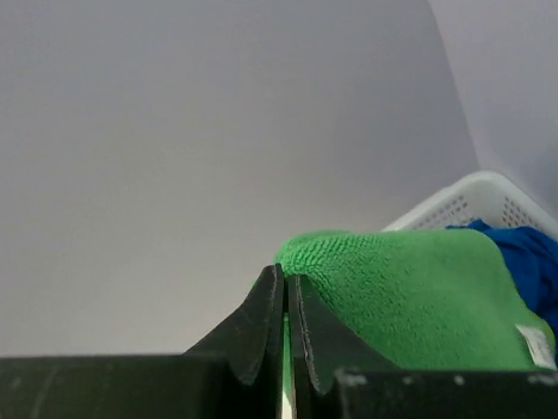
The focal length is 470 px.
Q1. From the camera, how far is pixel (87, 264), in centimeters?
A1. 53.9 centimetres.

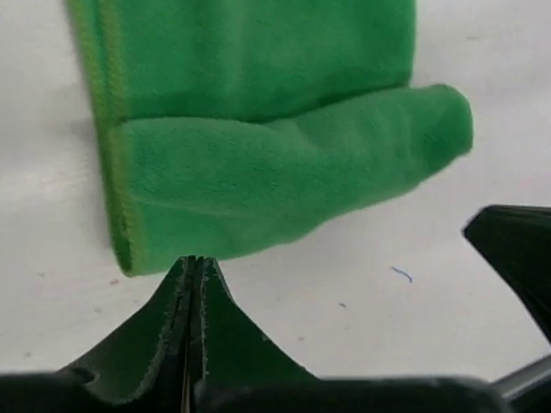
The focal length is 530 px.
Q2. From the camera, how far is pixel (51, 115), in centimeters?
A2. 19.9 centimetres.

